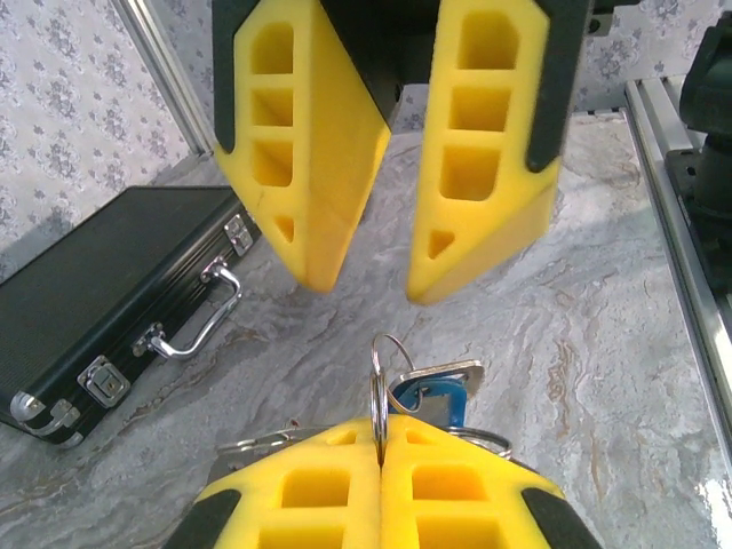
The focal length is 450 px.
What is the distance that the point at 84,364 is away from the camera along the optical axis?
0.35 m

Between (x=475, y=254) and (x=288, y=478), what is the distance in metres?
0.05

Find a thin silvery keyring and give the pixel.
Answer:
(379, 375)

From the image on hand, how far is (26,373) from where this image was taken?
338mm

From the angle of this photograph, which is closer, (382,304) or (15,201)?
(382,304)

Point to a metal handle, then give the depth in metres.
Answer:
[197, 318], 0.443 metres

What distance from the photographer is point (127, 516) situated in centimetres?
30.2

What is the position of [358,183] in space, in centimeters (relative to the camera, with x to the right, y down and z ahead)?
(-0.4, -2.5, 12.3)

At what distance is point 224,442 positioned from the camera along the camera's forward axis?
328 millimetres

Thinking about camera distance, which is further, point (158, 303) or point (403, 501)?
point (158, 303)

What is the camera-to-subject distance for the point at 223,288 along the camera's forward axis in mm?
468

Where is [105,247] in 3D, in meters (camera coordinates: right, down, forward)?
(-0.277, -0.029, 0.464)

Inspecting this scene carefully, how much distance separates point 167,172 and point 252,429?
2.010 ft

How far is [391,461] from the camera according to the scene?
0.07m

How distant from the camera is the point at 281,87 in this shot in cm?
9.4

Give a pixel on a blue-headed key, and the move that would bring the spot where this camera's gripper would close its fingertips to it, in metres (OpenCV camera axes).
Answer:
(432, 395), offset (0.014, -0.005, 0.018)

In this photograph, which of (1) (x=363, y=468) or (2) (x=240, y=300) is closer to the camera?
(1) (x=363, y=468)

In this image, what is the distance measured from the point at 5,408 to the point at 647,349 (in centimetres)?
46.0

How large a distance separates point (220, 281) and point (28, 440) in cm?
20.9

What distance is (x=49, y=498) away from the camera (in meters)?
0.33
